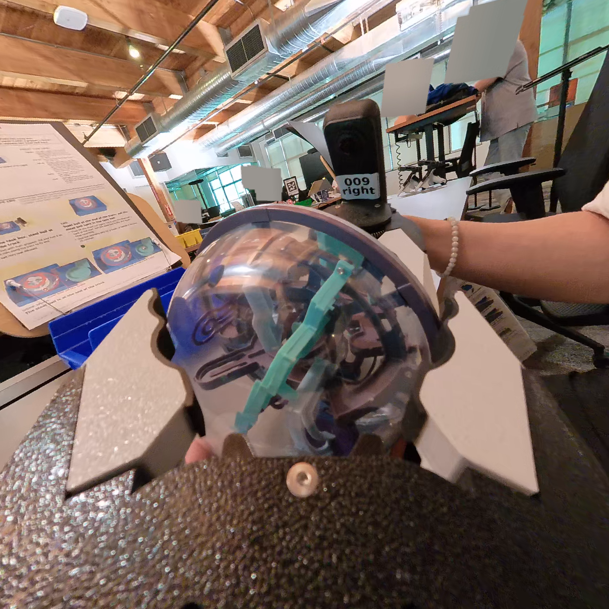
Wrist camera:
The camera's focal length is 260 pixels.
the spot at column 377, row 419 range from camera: 0.12 m
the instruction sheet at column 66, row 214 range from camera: 0.50 m
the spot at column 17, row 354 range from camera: 1.34 m
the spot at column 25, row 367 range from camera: 1.41 m
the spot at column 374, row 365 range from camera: 0.12 m
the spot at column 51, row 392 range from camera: 0.41 m
